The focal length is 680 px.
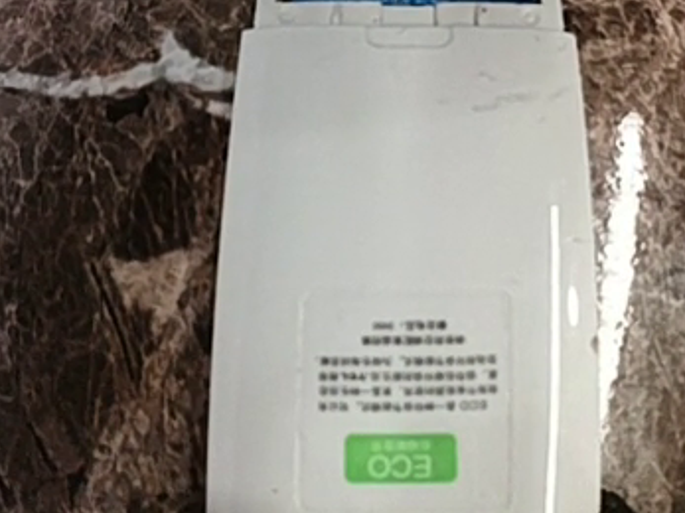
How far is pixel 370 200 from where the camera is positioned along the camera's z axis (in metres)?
0.095

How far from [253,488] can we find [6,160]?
0.077 m

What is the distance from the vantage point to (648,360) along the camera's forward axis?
10.5 centimetres

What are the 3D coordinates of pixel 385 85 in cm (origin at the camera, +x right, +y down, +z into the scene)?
(0.6, -2.5, 9.9)

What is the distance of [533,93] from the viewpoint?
3.81 inches

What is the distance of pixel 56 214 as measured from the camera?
0.379 ft

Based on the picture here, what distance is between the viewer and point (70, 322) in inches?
4.40

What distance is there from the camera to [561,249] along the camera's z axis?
92 millimetres

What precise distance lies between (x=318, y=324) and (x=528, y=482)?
0.036m

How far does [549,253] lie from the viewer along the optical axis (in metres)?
0.092

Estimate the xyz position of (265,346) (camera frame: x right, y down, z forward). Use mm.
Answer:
(-11, 12, 92)

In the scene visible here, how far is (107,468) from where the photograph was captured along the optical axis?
10.7 cm

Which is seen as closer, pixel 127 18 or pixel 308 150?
pixel 308 150

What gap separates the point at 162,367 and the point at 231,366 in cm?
2.3

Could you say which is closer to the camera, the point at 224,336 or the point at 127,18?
the point at 224,336

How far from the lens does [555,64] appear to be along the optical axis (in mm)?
98

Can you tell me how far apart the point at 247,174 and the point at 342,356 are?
0.030m

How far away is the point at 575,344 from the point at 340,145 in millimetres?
44

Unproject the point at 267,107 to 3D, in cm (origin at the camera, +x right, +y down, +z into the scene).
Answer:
(-1.1, -2.2, 10.0)

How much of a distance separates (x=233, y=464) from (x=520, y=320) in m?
0.044

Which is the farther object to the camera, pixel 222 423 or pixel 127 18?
pixel 127 18
